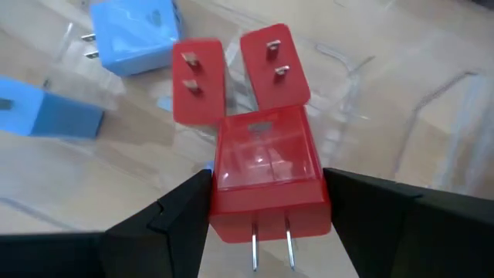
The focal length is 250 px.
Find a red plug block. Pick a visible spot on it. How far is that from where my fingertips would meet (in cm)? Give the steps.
Where the fingertips would meet: at (270, 179), depth ~ 10.9 cm
Red plug block: at (270, 199), depth ~ 9.1 cm
Forward = object depth - fingertip depth = 9.1 - 10.9 = -1.8 cm
Right of the fingertips ~ -0.2 cm
Down from the fingertips ~ 0.4 cm
Distance = sqrt(forward**2 + right**2 + down**2) = sqrt((-1.8)**2 + (-0.2)**2 + 0.4**2) = 1.9 cm
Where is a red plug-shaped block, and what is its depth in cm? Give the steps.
Pixel: (272, 61)
Opposite edges: (249, 77), (299, 60)
Apparent size = sqrt((299 - 249)**2 + (77 - 60)**2) = 53 px
Real size ~ 2.8 cm
Depth = focal length * real size / apparent size = 250 * 2.8 / 53 = 13.2 cm
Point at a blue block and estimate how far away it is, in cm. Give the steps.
Pixel: (137, 24)
Opposite edges: (96, 41), (181, 26)
Apparent size = sqrt((181 - 96)**2 + (41 - 26)**2) = 86 px
Real size ~ 5.7 cm
Depth = focal length * real size / apparent size = 250 * 5.7 / 86 = 16.6 cm
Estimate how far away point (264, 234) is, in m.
0.102
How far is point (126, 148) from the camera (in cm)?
19.4
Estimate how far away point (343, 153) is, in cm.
18.7
